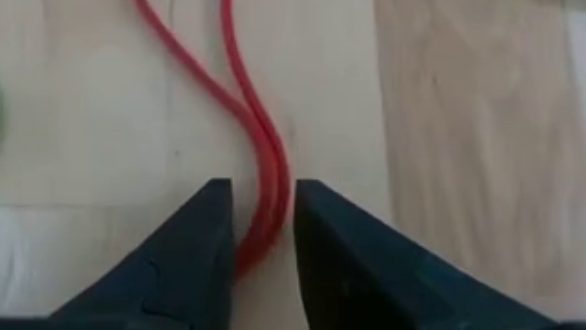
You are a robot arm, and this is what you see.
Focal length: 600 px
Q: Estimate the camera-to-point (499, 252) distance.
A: 0.125 m
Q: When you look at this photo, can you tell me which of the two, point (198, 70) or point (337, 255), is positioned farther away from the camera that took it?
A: point (198, 70)
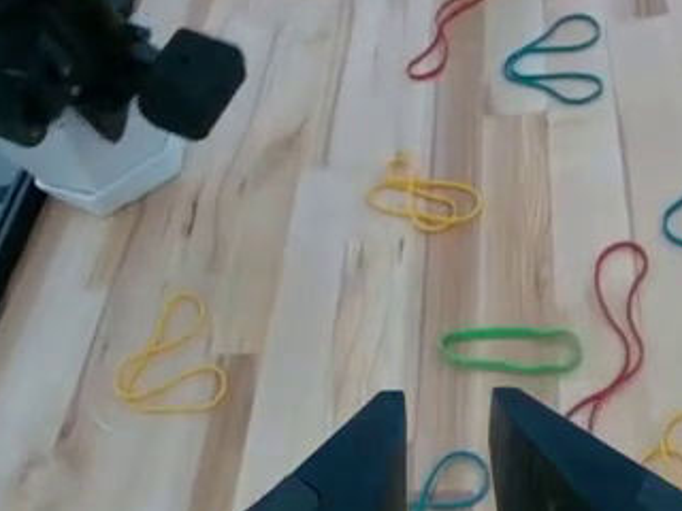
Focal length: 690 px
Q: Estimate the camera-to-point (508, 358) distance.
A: 0.369 m
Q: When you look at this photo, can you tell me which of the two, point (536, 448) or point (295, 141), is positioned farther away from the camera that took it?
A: point (295, 141)
